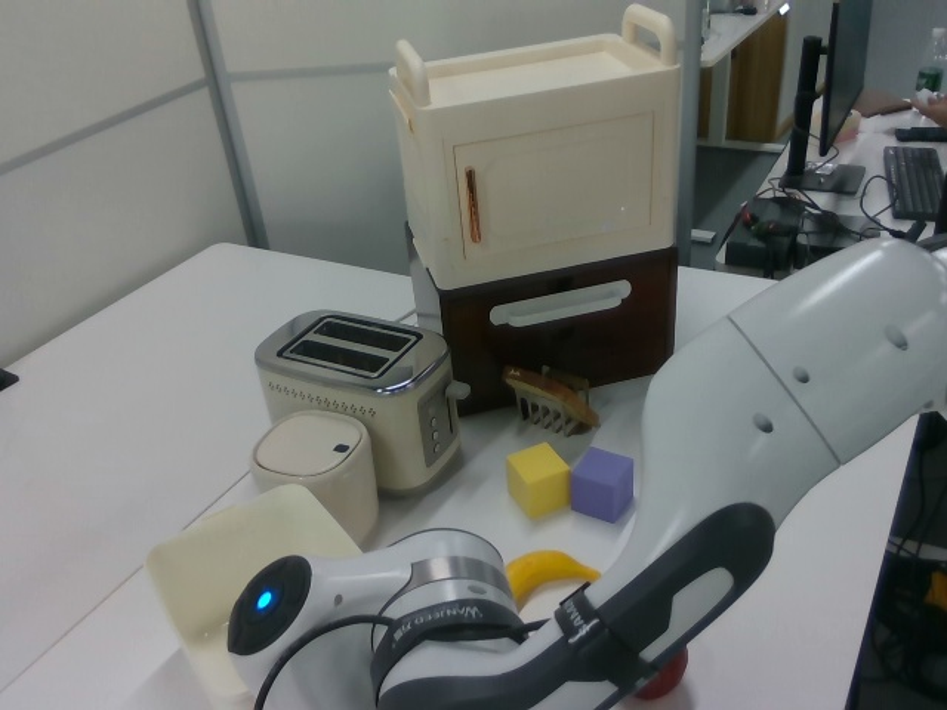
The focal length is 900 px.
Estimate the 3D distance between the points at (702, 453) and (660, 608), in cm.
8.5
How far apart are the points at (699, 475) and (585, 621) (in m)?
0.099
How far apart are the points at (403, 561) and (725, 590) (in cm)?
19.9
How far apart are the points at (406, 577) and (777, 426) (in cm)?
23.9
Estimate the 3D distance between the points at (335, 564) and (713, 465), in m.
0.242
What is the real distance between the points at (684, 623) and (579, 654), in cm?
6.0
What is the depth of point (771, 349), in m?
0.492
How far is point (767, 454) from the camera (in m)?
0.485
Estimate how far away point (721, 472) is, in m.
0.481
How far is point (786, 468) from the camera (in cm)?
49.0
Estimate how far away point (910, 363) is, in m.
0.479
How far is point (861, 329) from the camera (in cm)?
47.9
